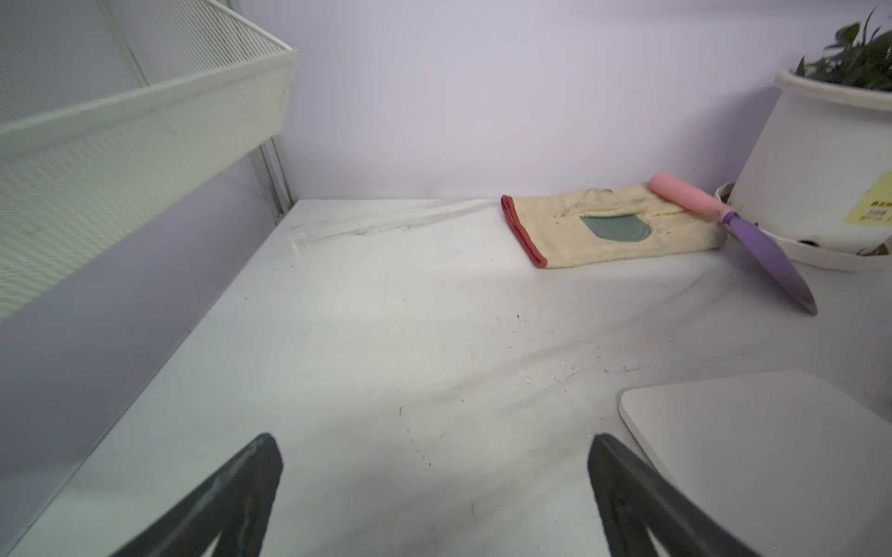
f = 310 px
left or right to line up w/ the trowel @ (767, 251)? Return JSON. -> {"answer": "right"}
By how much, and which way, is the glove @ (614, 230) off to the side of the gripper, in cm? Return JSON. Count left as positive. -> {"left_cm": -20.5}
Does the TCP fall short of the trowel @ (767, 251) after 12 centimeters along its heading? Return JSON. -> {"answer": true}
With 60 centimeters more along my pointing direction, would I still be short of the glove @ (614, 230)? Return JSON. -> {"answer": false}
